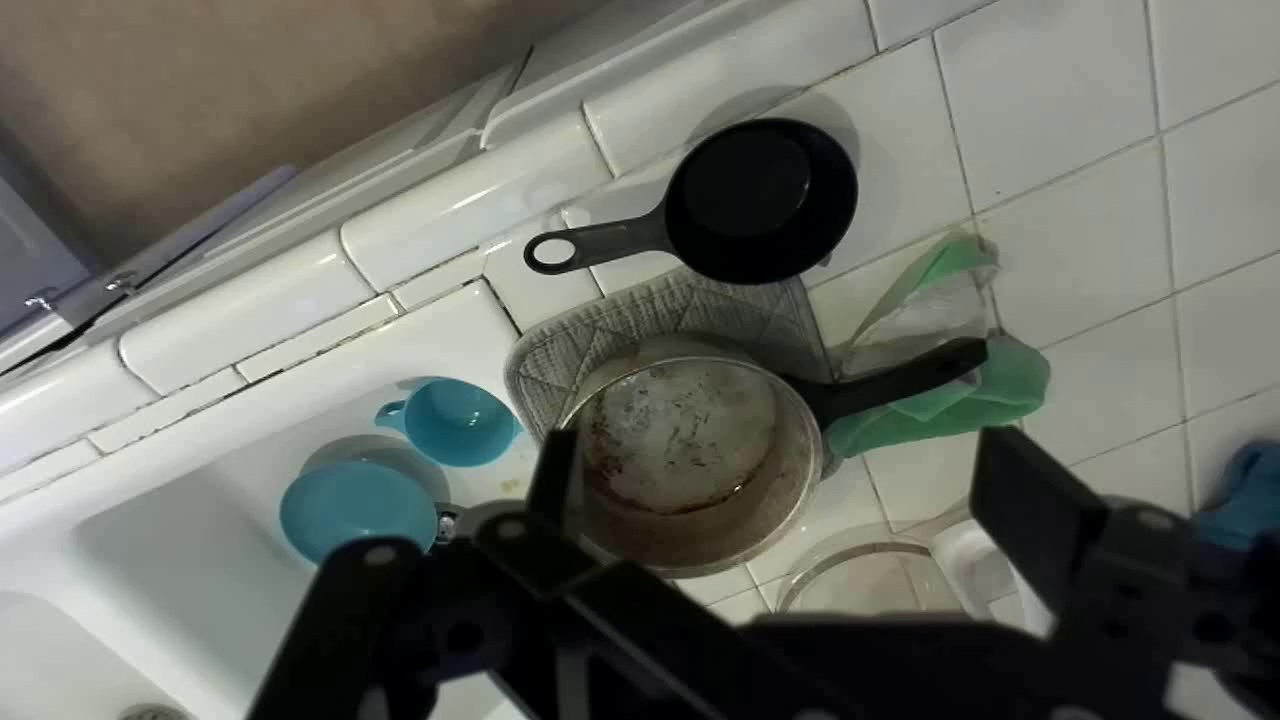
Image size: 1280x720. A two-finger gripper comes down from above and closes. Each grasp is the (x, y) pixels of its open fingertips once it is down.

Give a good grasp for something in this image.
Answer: [[760, 443], [840, 430]]

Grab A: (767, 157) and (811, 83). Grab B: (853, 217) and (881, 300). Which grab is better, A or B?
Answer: A

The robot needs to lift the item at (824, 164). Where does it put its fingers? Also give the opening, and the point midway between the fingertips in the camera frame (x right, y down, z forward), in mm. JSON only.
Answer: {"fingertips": [[664, 275], [712, 192]], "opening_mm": 55, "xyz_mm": [24, -74, 416]}

